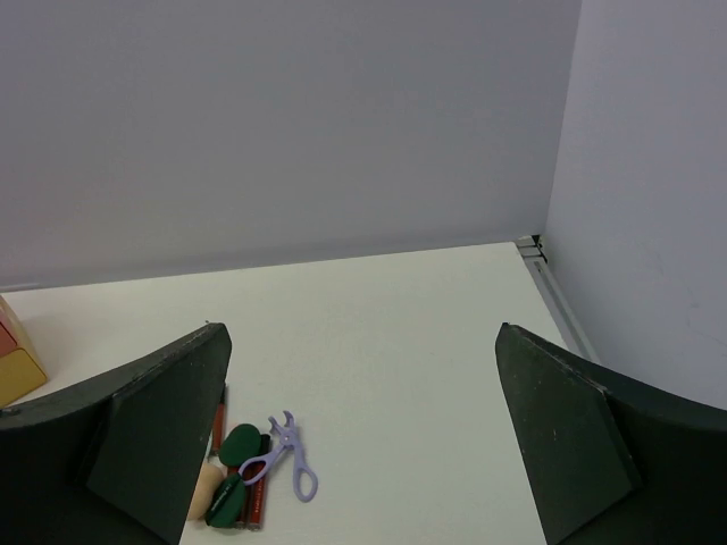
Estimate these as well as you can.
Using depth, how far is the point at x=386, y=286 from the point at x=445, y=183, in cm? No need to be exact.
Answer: about 20 centimetres
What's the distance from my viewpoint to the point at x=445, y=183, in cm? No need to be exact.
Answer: about 74 centimetres
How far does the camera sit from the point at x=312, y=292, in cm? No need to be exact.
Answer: about 73 centimetres
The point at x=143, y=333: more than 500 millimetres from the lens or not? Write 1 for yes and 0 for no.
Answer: 1
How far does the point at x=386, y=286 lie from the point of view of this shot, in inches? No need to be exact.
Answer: about 28 inches
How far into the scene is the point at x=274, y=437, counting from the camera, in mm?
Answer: about 523 millimetres
